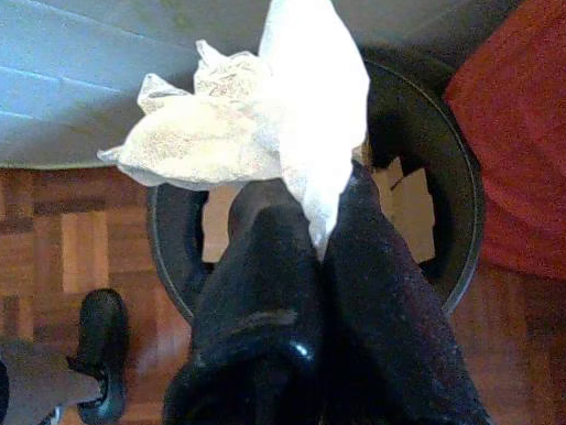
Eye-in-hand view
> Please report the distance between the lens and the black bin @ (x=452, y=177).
0.394 m
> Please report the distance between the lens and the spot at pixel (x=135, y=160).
0.104 m
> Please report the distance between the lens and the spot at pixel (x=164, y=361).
0.659 m
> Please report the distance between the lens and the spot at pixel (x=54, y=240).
0.694 m
